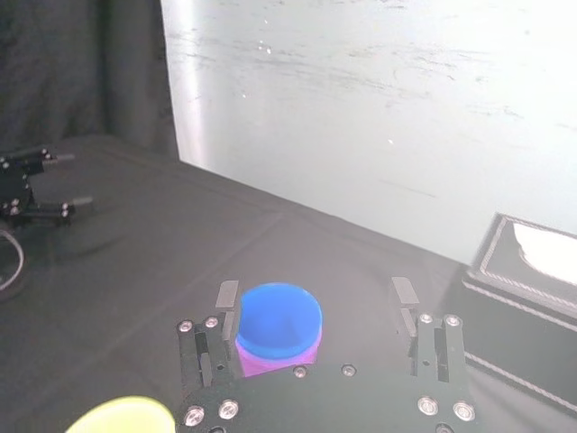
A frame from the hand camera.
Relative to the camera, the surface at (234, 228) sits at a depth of 51 centimeters.
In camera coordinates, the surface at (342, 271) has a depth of 43 centimeters.
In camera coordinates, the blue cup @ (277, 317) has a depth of 27 centimeters.
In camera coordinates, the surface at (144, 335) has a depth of 34 centimeters.
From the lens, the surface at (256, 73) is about 84 centimeters away.
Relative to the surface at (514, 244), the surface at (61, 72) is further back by 41 centimeters.
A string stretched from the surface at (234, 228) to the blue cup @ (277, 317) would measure 26 centimeters.
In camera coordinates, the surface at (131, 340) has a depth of 34 centimeters.
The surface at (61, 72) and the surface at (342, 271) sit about 73 centimeters from each other.
